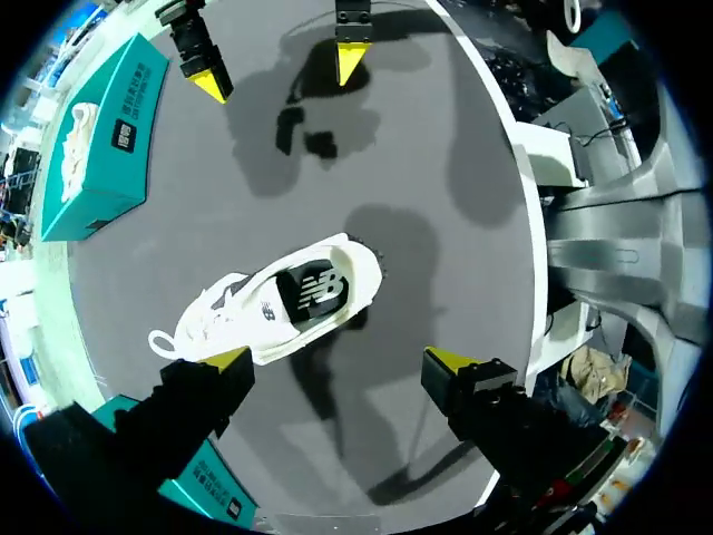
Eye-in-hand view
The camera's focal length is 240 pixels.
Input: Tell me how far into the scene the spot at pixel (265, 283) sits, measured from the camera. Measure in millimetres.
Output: 203 millimetres
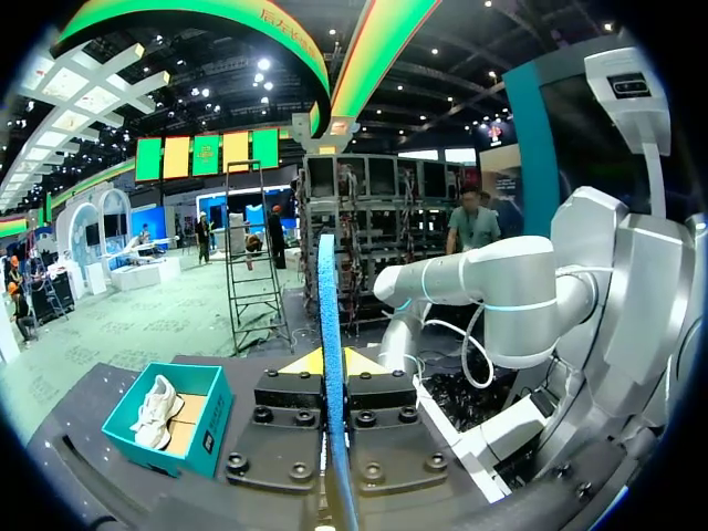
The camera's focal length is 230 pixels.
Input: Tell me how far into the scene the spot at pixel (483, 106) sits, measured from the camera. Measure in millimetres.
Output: 4806 millimetres
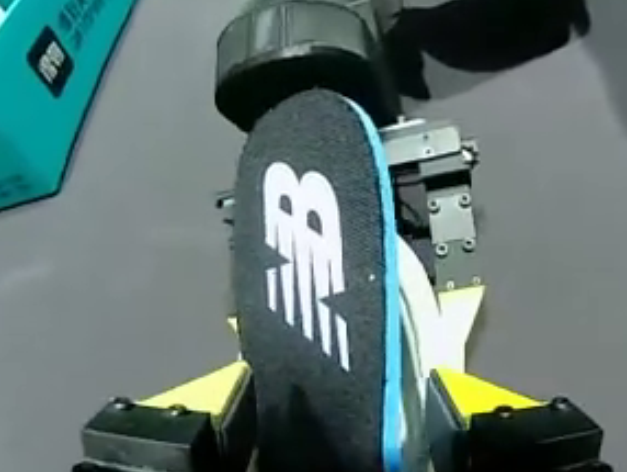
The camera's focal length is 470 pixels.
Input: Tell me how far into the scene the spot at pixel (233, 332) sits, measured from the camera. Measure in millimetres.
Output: 270 millimetres
